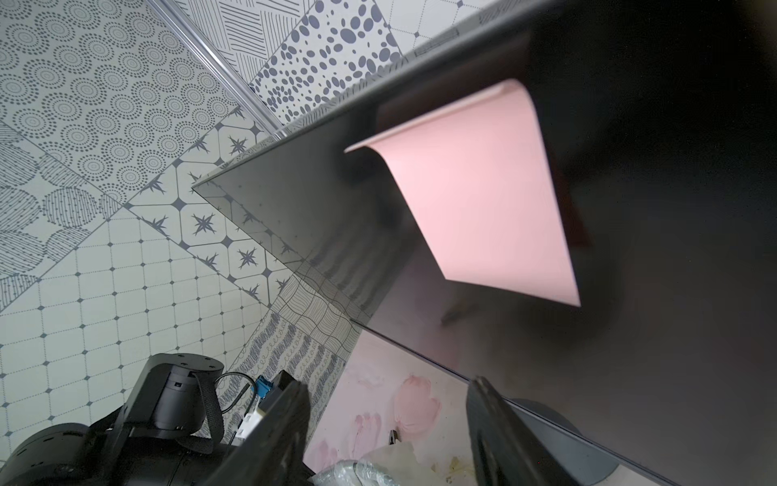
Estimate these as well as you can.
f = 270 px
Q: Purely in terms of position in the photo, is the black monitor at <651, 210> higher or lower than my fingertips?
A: The black monitor at <651, 210> is higher in the photo.
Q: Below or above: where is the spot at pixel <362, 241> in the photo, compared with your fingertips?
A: In the photo, the spot at pixel <362, 241> is above the fingertips.
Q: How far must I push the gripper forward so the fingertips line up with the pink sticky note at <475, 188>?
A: 16 mm.
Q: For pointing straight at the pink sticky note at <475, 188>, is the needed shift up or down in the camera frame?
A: That's a move up.
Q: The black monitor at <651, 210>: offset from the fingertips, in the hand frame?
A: Move the gripper 60 mm right, 66 mm up and 5 mm back.
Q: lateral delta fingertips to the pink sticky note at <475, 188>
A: That's 26 mm right.
